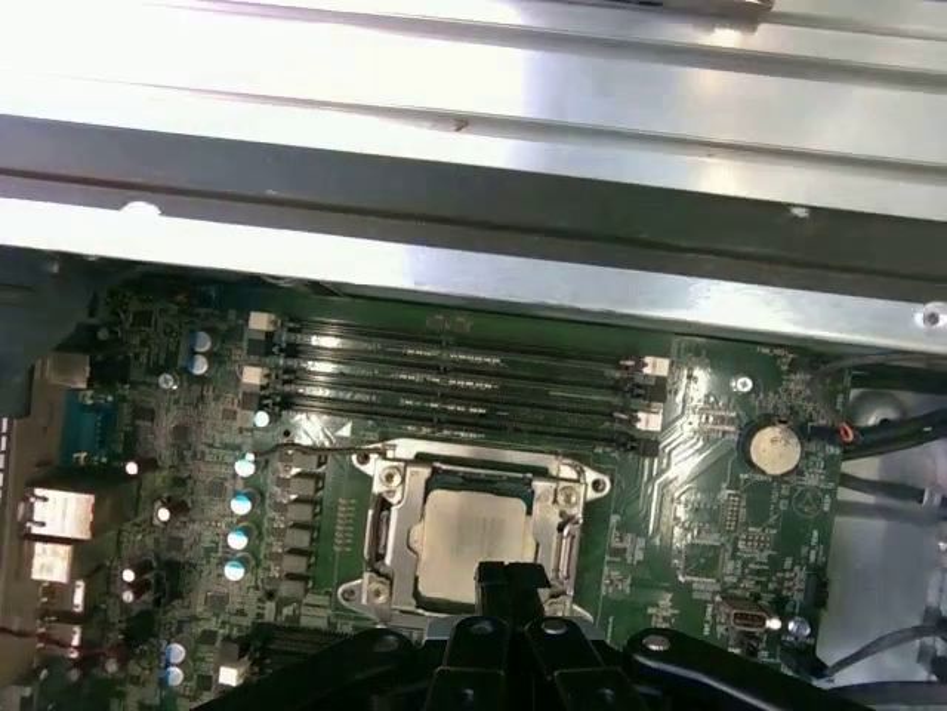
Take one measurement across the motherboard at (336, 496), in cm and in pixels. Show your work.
Physical span ≈ 30.7 cm
Opposite edges: (33, 491), (834, 505)
Apparent span = sqrt((834 - 33)^2 + (505 - 491)^2) = 801 px
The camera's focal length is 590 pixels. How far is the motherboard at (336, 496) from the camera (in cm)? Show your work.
Depth = focal length * physical span / apparent span = 590 * 30.7 / 801 = 22.6 cm
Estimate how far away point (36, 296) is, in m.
0.170
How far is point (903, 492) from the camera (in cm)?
25.1
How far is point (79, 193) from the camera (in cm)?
8.6
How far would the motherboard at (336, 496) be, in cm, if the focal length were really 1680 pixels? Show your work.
Depth = focal length * physical span / apparent span = 1680 * 30.7 / 801 = 64.4 cm
